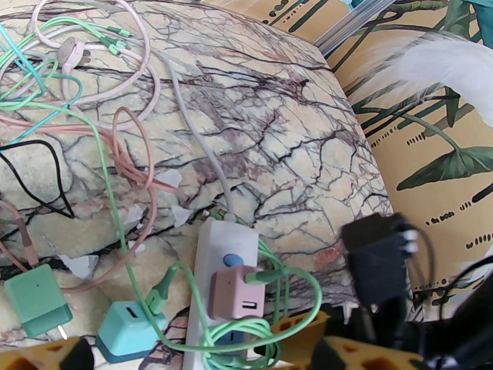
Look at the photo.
(1) In OpenGL-style texture coordinates with v = 0 at the bottom of the image, which has the greater v, the white power strip near [198, 364] or the pink plug near [236, 292]?
[A] the white power strip
[B] the pink plug
Solution: [B] the pink plug
(2) If I poke the left side of the pink plug near [236, 292], as seen in the image, does it move closer to the green charger near [37, 299]?
[A] yes
[B] no
Solution: [B] no
(3) Which side of the image is free of the green charger near [37, 299], right or left?
[A] left
[B] right
Solution: [B] right
(4) Suppose a sheet of paper hides the photo's right half. Would most of the teal charger near [131, 331] be hidden?
[A] yes
[B] no
Solution: [B] no
(5) Would moving the pink plug near [236, 292] leftward in the camera view bring it horizontally closer to the teal charger near [131, 331]?
[A] yes
[B] no
Solution: [A] yes
(6) Reading the image line by line, starting at the top like a page of text, which of the white power strip near [198, 364] or the green charger near [37, 299] comes earlier?
[A] the white power strip
[B] the green charger
Solution: [B] the green charger
